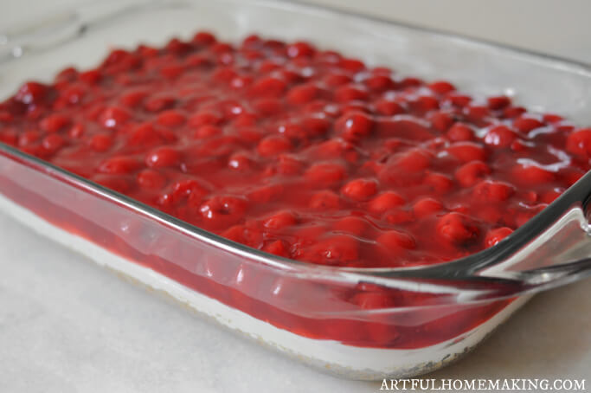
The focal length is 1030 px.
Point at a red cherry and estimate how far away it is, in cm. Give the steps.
Position in the image: (223, 210)
Edges: (201, 213), (246, 208)
Apparent size = sqrt((246 - 201)**2 + (213 - 208)**2) = 45 px
Actual size ~ 1.8 cm
Depth = focal length * actual size / apparent size = 1030 * 1.8 / 45 = 41.2 cm
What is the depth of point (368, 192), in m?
0.419
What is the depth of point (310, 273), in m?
0.340
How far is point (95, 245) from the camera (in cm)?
41.3
